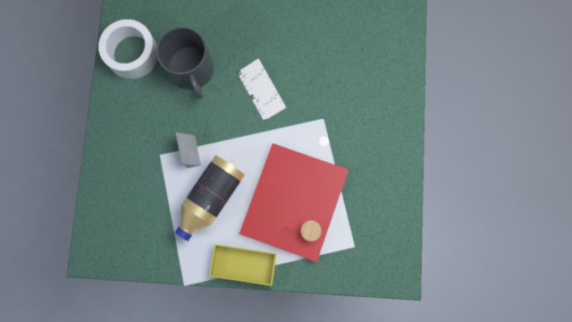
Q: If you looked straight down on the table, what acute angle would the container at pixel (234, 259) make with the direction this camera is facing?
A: 77°
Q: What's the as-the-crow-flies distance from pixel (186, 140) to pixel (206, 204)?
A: 137mm
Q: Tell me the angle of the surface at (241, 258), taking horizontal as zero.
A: 0°
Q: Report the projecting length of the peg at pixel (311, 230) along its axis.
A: 26mm
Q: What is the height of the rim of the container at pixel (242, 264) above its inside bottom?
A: 22mm
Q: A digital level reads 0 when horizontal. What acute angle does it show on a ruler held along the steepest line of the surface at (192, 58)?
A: 0°
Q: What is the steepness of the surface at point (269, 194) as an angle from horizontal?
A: 0°
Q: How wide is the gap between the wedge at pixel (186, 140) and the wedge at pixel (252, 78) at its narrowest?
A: 132mm
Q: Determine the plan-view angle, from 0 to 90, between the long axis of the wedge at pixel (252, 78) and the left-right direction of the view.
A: 62°
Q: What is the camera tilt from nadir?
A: 10°
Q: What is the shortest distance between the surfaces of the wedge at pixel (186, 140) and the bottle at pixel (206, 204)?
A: 28mm
